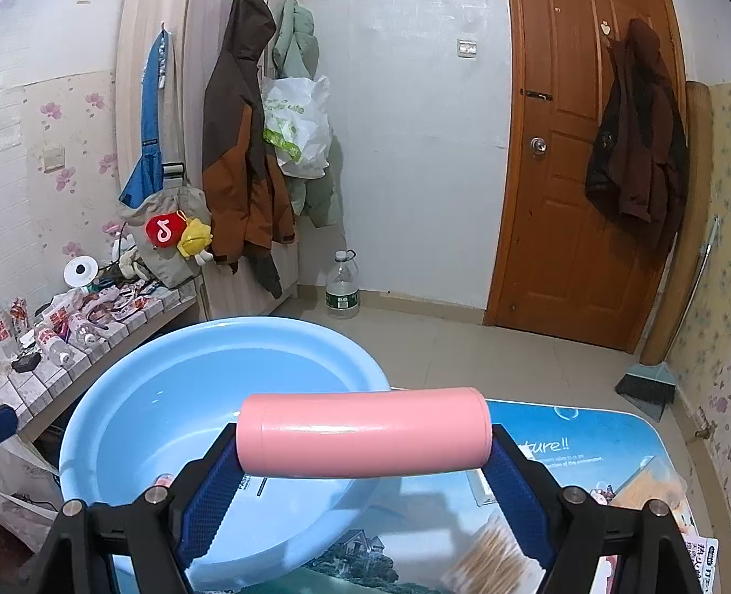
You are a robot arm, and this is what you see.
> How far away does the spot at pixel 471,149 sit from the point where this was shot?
About 1.280 meters.
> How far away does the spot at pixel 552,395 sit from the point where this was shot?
About 1.117 meters.
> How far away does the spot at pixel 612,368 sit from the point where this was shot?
About 1.247 meters.
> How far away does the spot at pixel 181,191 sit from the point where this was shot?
About 0.855 meters.
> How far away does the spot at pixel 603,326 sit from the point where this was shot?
About 1.364 meters.
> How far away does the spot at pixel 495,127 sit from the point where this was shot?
About 1.203 meters.
